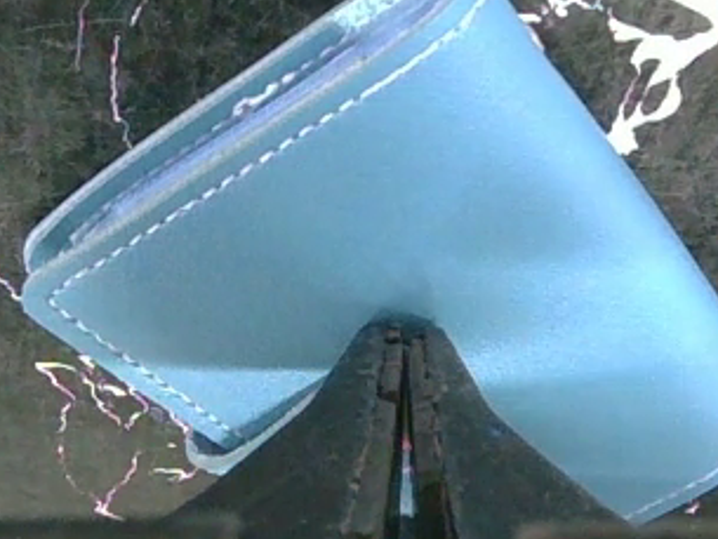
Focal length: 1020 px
**Question:** ok so the point at (x=48, y=137) and the point at (x=64, y=502), which one is further away from the camera in this shot
Tell me briefly.
**Answer:** Probably the point at (x=64, y=502).

**Question:** Tell me the distance from the viewpoint to the point at (x=389, y=297). Measure in cm. A rough figure will do. Answer in a sentence.
**Answer:** The depth is 14 cm.

**Question:** What distance separates the point at (x=208, y=281) from the camera? Measure in cm. A rough figure will do. Answer in a sentence.
**Answer:** I'd say 14 cm.

**Question:** Is the point at (x=396, y=102) further back in the scene than the point at (x=690, y=201)? Reply YES or NO.
**Answer:** NO

**Question:** How far does the camera sit from the point at (x=693, y=389)? Measure in cm. A rough figure will do. Answer in a sentence.
**Answer:** It's about 16 cm away.

**Question:** The point at (x=208, y=281) to the point at (x=690, y=201), how far? Measure in cm. A rough figure will do. Answer in a sentence.
**Answer:** That's roughly 7 cm.

